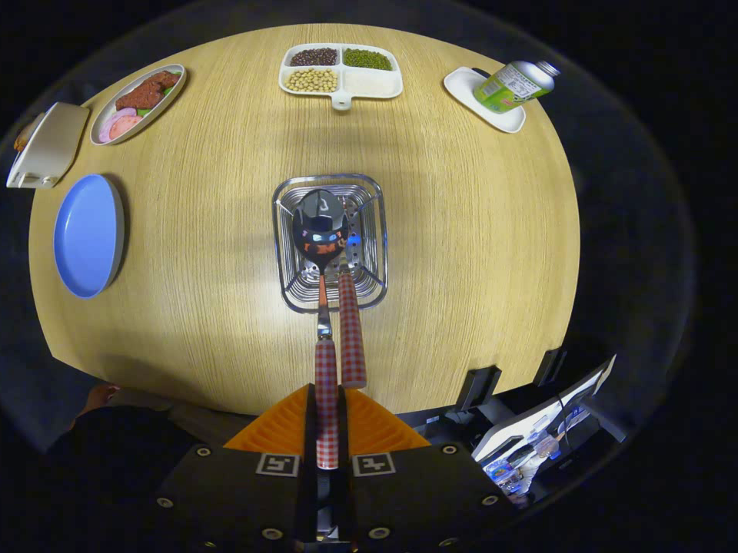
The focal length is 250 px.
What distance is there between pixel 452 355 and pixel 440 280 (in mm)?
125

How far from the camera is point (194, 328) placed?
0.26 m

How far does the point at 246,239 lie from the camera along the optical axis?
0.823 ft

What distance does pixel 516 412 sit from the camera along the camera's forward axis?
63.6 cm

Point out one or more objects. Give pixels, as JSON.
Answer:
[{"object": "wire cutlery holder", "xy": [364, 264]}, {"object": "fork", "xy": [352, 322]}]

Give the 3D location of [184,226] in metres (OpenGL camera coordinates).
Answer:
(-0.213, 0.071, -0.235)

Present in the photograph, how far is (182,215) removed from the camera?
9.12 inches

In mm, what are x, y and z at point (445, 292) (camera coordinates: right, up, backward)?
(94, -21, -299)

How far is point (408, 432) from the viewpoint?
8.5 cm

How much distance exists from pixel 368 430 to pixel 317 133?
30.5 centimetres

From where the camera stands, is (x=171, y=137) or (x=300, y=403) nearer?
(x=300, y=403)

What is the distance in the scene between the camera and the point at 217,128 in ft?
0.71

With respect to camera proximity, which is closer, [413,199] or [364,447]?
[364,447]

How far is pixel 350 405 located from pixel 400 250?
0.20 m

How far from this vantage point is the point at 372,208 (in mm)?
262

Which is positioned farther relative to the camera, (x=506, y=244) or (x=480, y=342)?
(x=480, y=342)

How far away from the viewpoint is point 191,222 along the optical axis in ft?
0.77

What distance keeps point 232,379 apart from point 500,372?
39.7 cm
